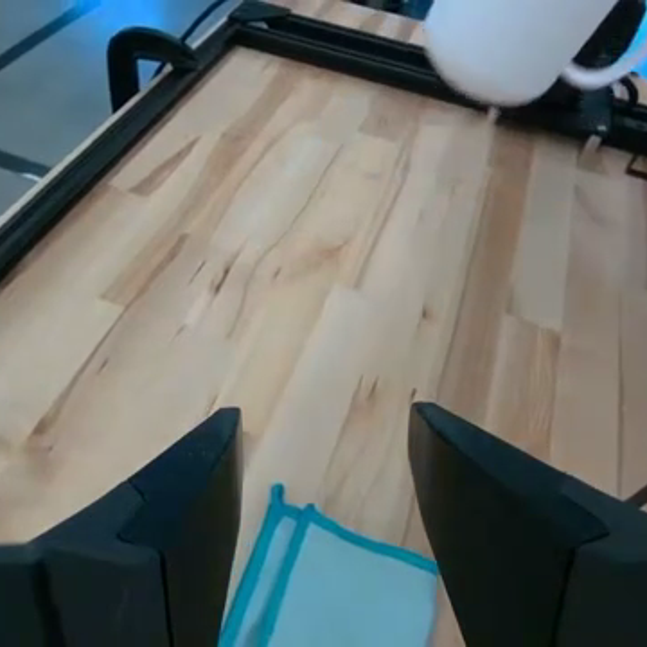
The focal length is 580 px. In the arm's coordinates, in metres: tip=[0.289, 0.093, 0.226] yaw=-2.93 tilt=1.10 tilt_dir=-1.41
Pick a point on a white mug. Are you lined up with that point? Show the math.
White mug: pixel (505, 44)
Going straight down, the gripper lands: below the image
Offset right in the image ≈ 0.119 m
Offset up in the image ≈ 0.260 m
Image right, in the arm's axes = (cos(yaw), sin(yaw)) = (cos(-2.93), sin(-2.93)) = (-0.978, -0.210)
Image up, in the arm's axes = (-sin(yaw), cos(yaw)) = (0.210, -0.978)
Move = offset right × image right + offset up × image up = 0.119 × (-0.978, -0.210) + 0.260 × (0.210, -0.978) = (-0.062, -0.279) m
New position = tip + move = (0.289, 0.093) + (-0.062, -0.279) = (0.227, -0.186) m
Length of the move = √((-0.062)² + (-0.279)²) = 0.286 m
Lined up (within 0.02 m)? 0.286 ≥ 0.02, so no
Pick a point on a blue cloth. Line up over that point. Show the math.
Blue cloth: pixel (338, 590)
Going straight down, the gripper lands: below the image
Offset right in the image ≈ 0.044 m
Offset up in the image ≈ 0.043 m
Image right, in the arm's axes = (cos(yaw), sin(yaw)) = (cos(-2.93), sin(-2.93)) = (-0.978, -0.210)
Image up, in the arm's axes = (-sin(yaw), cos(yaw)) = (0.210, -0.978)
Move = offset right × image right + offset up × image up = 0.044 × (-0.978, -0.210) + 0.043 × (0.210, -0.978) = (-0.034, -0.051) m
New position = tip + move = (0.289, 0.093) + (-0.034, -0.051) = (0.255, 0.042) m
Length of the move = √((-0.034)² + (-0.051)²) = 0.061 m
Lined up before the move (within 0.02 m)? 0.061 ≥ 0.02, so no
